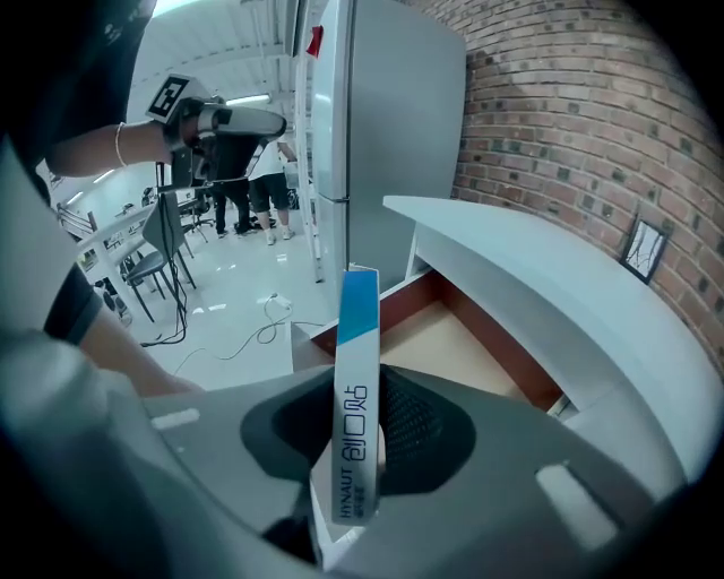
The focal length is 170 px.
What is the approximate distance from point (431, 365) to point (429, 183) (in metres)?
0.677

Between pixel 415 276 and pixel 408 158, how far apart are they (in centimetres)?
50.4

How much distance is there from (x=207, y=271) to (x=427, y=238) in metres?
2.082

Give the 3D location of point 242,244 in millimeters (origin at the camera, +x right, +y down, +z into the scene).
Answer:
(-1561, -489, 1921)

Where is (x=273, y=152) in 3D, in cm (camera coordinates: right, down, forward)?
(-98.1, -142.4, 146.6)

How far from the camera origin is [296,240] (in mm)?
2009

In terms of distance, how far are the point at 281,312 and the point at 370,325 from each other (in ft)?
3.689

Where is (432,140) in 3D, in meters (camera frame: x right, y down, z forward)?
(0.268, -0.547, 0.519)

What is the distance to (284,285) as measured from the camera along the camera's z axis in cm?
128.9

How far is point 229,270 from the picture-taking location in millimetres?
1436

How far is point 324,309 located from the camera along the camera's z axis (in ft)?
3.639

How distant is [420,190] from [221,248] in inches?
96.61

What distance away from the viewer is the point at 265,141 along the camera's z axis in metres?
0.176

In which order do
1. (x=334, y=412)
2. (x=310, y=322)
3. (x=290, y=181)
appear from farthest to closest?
1. (x=290, y=181)
2. (x=310, y=322)
3. (x=334, y=412)

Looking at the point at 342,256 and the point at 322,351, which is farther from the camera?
the point at 342,256

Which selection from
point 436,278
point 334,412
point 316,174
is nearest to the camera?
point 334,412

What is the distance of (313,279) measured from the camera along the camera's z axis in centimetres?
135.8

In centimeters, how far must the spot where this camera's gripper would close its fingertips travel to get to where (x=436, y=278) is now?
26.9

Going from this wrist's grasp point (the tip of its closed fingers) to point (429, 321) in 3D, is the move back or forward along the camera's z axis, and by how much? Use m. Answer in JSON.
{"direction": "forward", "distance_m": 0.228}

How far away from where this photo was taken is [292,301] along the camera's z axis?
1151 millimetres

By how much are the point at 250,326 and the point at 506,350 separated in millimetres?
1205

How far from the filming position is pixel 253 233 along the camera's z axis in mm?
2237

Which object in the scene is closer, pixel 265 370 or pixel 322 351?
pixel 322 351

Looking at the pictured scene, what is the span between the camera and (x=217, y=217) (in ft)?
6.708

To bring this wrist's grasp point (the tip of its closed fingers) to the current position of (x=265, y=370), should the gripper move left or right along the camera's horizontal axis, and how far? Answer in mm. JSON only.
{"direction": "left", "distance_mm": 489}

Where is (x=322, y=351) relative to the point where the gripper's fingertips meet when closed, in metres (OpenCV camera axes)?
(-0.074, 0.086, 0.220)

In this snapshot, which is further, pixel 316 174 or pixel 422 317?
pixel 316 174
